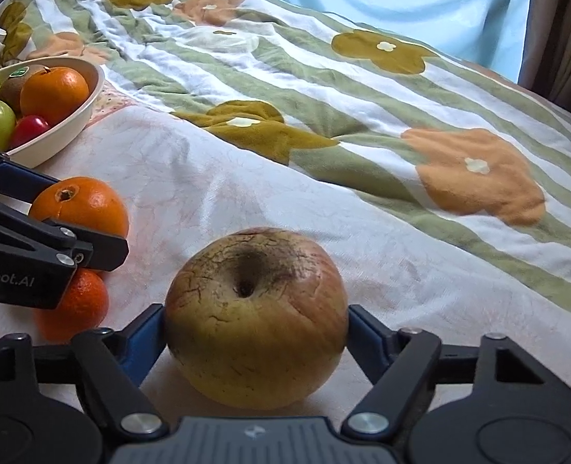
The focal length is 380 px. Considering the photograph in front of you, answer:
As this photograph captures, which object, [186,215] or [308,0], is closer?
[186,215]

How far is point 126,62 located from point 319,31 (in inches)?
20.41

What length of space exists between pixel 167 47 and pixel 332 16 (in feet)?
1.690

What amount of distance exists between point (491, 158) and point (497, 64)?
828 mm

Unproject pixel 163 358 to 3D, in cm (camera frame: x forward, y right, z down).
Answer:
(16.5, -5.5, 5.9)

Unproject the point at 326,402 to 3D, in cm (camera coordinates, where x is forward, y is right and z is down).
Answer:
(15.8, 1.9, 7.5)

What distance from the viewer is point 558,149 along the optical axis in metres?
0.710

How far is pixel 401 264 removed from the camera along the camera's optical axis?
8.69 inches

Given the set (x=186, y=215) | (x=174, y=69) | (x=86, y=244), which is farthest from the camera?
(x=174, y=69)

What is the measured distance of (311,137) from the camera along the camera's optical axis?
0.597 metres

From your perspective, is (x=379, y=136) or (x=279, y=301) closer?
(x=279, y=301)

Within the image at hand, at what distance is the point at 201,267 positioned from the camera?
12.7 cm

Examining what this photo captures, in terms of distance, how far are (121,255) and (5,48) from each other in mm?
1093

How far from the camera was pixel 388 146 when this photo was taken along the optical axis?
0.627 m

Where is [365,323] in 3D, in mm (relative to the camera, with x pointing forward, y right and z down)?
(117, 25, 28)

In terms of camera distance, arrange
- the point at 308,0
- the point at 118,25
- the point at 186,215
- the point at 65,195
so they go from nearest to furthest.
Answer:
the point at 65,195 → the point at 186,215 → the point at 118,25 → the point at 308,0

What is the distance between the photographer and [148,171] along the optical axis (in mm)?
253

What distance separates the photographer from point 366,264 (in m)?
0.217

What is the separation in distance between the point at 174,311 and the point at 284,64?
0.814 m

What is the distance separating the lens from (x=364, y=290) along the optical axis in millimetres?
205

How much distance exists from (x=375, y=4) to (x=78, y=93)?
134.7 cm

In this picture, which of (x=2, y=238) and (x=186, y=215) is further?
(x=186, y=215)

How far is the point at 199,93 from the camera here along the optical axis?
0.729 meters
